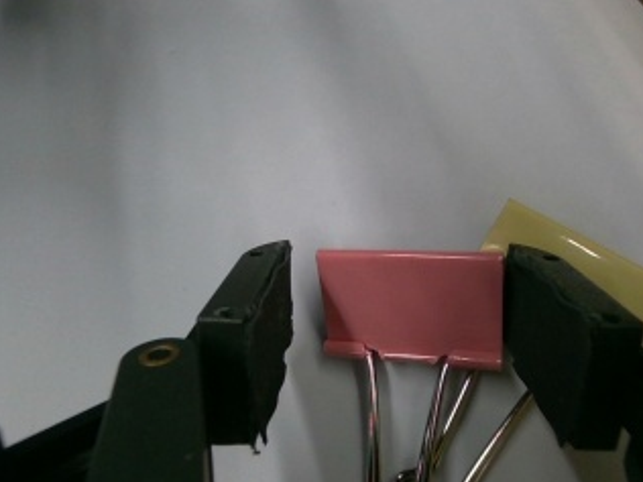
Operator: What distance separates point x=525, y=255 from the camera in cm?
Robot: Approx. 8.1 centimetres.
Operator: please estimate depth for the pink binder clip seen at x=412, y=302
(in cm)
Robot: Approx. 8.3 centimetres.
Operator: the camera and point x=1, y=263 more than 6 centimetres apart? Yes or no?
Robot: Yes.
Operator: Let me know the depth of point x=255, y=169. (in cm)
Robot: Approx. 13.7 centimetres.
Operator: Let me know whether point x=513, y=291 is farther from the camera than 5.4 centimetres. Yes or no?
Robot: Yes.
